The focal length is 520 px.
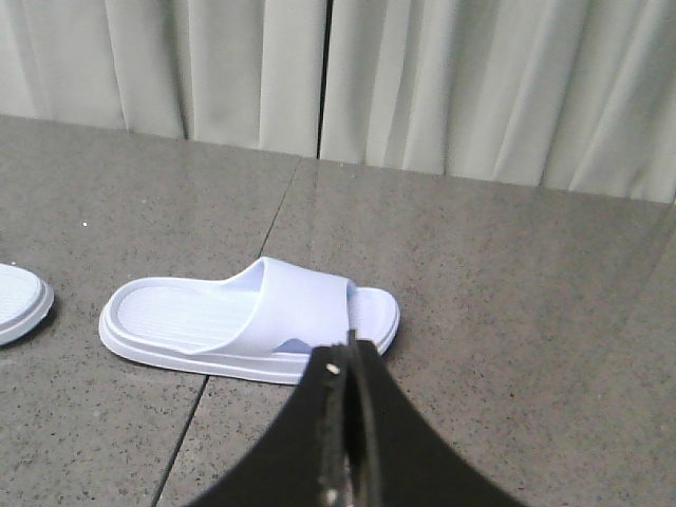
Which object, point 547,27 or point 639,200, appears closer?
point 547,27

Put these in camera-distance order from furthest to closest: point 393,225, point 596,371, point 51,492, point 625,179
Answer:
1. point 625,179
2. point 393,225
3. point 596,371
4. point 51,492

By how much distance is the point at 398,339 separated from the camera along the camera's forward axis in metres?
0.46

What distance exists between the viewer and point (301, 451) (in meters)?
0.07

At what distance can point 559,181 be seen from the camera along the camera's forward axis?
76.6 cm

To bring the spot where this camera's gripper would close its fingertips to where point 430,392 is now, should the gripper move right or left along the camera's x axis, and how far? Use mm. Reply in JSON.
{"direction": "right", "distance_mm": 72}

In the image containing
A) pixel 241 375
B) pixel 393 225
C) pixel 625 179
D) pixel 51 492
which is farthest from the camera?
pixel 625 179

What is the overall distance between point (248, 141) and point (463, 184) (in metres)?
0.32

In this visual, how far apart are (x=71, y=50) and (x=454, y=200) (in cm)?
56.7

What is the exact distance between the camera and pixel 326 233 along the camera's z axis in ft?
1.96

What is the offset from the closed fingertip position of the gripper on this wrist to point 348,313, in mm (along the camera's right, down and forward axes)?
(8, 28, 316)

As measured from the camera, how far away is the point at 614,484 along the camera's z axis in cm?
35.7

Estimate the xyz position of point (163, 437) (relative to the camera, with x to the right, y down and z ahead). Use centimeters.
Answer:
(-11.6, 13.3, 35.5)

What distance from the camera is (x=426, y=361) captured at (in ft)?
1.44

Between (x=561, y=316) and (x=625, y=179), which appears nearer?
(x=561, y=316)

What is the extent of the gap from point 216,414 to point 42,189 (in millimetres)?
398

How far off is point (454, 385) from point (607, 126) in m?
0.47

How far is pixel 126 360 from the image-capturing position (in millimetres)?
410

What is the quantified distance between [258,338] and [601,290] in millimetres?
376

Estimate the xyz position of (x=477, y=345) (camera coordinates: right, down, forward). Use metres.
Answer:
(0.126, 0.092, 0.461)

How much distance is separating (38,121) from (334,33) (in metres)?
0.47

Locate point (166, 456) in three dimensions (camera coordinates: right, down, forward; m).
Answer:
(-0.110, 0.141, 0.343)

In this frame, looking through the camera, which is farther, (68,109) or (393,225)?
(68,109)

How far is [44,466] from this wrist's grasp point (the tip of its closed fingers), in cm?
30.3

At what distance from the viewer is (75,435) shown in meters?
0.35

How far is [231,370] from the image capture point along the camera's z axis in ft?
1.31

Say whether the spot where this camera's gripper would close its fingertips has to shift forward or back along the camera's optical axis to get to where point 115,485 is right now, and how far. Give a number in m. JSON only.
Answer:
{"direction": "forward", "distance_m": 0.207}
